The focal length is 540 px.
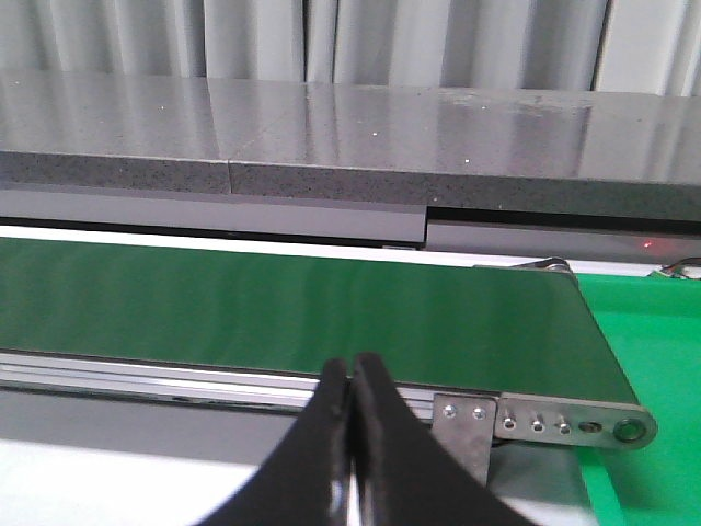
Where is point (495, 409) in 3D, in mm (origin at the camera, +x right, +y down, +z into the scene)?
(81, 87, 296)

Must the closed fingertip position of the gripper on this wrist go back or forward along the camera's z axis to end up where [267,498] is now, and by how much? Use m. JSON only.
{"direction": "back", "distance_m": 0.050}

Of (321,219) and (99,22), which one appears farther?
(99,22)

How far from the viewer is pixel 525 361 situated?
0.321 meters

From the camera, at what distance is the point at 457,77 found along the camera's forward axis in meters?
1.196

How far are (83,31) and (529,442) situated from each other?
1302 mm

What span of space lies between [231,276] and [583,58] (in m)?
0.975

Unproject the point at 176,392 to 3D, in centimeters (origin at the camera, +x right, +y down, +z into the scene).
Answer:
(-10.0, 8.4, 31.8)

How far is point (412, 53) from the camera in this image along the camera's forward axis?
117.2cm

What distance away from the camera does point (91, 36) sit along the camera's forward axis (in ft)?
4.043

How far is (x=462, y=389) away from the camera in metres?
0.299

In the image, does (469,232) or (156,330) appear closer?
(156,330)

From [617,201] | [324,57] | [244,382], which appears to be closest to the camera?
[244,382]

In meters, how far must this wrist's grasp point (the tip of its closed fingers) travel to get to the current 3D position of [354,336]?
0.226

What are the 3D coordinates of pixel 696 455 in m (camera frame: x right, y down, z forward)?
(0.222, 0.130, 0.345)

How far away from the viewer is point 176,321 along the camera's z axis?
354 mm

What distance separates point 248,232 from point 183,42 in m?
0.741

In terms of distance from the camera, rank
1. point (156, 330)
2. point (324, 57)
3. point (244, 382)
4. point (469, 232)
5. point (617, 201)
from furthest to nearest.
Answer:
point (324, 57) → point (469, 232) → point (617, 201) → point (156, 330) → point (244, 382)

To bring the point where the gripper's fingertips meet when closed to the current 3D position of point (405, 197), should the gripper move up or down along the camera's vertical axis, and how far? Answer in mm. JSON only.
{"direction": "up", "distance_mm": 89}

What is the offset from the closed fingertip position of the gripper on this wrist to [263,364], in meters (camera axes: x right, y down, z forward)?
(-0.052, 0.035, 0.198)

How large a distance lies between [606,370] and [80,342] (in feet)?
1.026

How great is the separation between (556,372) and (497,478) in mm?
78

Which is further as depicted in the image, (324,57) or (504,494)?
(324,57)

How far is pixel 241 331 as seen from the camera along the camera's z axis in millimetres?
345

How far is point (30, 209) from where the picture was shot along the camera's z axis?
25.91 inches

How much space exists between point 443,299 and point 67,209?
0.492m

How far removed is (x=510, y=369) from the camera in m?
0.313
